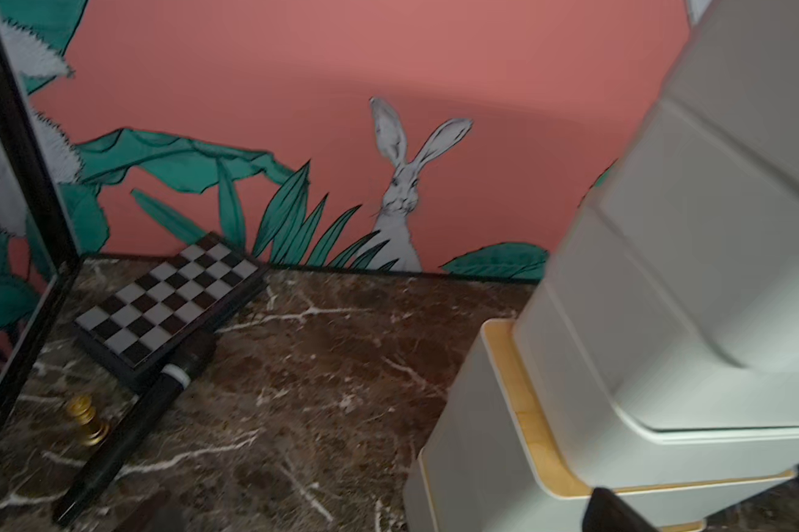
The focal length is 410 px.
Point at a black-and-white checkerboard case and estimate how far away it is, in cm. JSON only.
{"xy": [187, 295], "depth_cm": 59.2}
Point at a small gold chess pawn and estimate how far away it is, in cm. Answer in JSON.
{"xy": [93, 427], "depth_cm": 46.3}
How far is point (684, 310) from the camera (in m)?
0.18
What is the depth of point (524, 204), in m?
0.76
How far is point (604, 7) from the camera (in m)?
0.56
